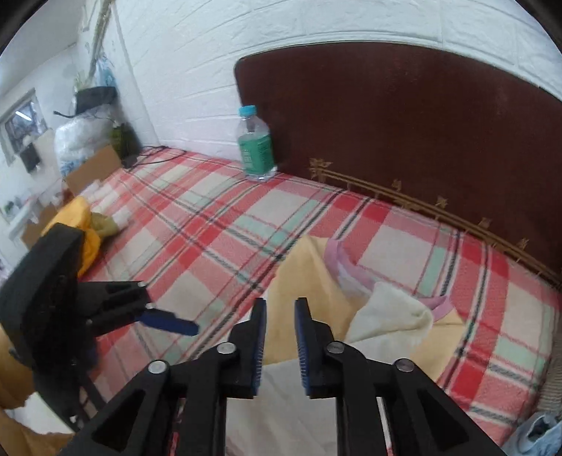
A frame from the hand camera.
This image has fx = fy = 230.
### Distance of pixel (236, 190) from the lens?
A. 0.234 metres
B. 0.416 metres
B

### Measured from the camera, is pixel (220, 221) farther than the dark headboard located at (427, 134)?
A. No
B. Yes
B

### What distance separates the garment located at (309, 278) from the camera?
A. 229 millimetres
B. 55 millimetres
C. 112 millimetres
A

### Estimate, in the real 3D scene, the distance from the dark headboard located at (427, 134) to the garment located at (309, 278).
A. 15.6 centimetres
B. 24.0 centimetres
B

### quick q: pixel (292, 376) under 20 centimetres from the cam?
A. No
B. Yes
B

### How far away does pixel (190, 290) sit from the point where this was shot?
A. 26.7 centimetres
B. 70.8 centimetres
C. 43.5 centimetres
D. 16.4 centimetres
A

